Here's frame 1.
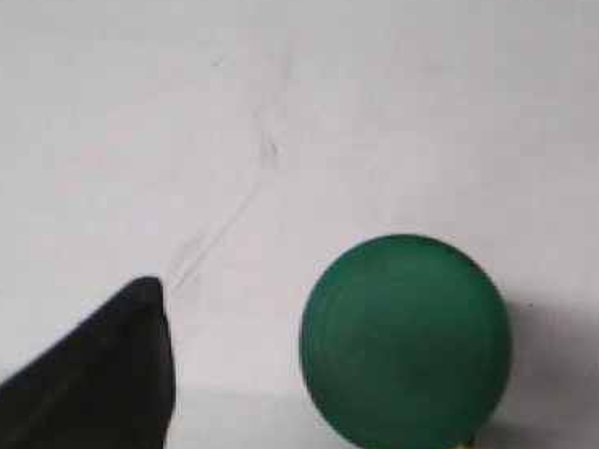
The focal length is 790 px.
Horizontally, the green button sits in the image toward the right.
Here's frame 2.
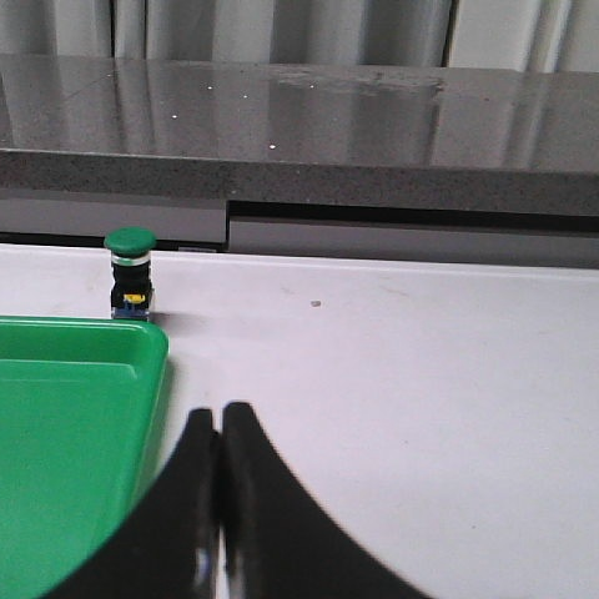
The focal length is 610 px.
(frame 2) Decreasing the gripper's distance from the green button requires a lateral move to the left.
